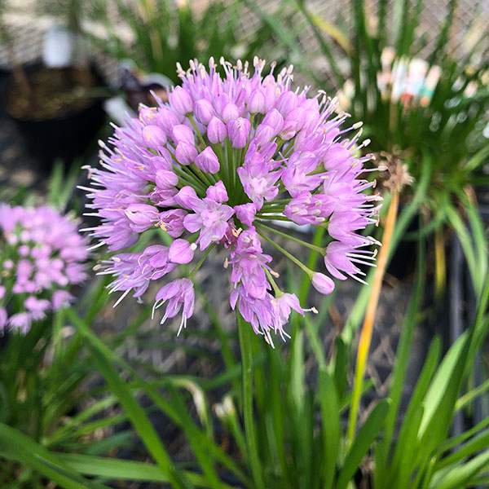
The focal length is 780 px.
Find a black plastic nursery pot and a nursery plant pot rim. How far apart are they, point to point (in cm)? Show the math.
Black plastic nursery pot: at (59, 126), depth ~ 118.8 cm
Nursery plant pot rim: at (62, 115), depth ~ 118.2 cm
Gap across the image ~ 1.8 cm
Depth gap = 118.8 - 118.2 = 0.6 cm
Total distance = sqrt(gap across the image**2 + depth gap**2) = sqrt(1.8**2 + 0.6**2) = 1.9 cm
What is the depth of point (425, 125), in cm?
97.0
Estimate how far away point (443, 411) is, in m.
0.704
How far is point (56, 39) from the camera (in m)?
1.237
